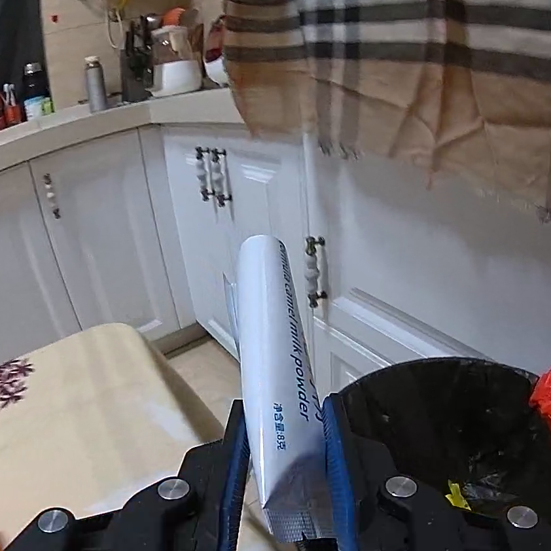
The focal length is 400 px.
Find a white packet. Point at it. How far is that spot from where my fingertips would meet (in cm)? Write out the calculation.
Where the fingertips would meet: at (285, 417), depth ≈ 13.1 cm
White packet: at (281, 406), depth ≈ 10.6 cm
Ahead = object depth - fingertip depth = 10.6 - 13.1 = -2.5 cm
Right of the fingertips ≈ -0.1 cm
Down from the fingertips ≈ -1.0 cm
Straight-line distance = √(ahead² + right² + down²) = √((-2.5)² + (-0.1)² + (-1.0)²) = 2.7 cm
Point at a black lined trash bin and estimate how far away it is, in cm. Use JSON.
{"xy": [460, 421], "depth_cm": 38.7}
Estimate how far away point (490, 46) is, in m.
0.23
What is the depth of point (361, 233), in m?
0.53
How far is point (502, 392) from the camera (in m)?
0.36
